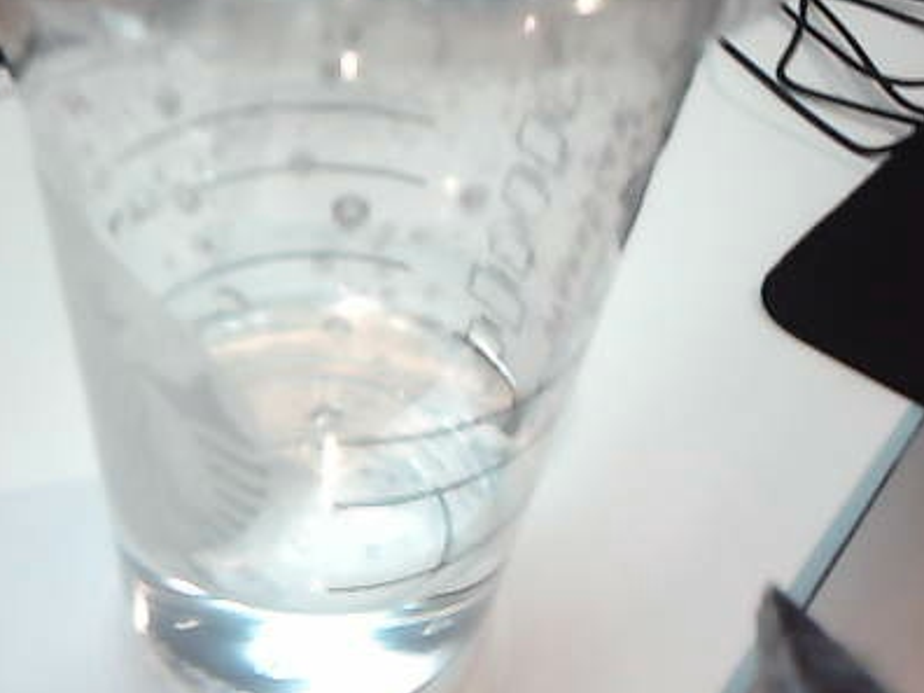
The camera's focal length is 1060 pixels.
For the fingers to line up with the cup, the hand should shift 0.7 centimeters left.
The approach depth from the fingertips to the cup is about 3.1 centimeters.
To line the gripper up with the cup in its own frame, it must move 1.4 centimeters up.
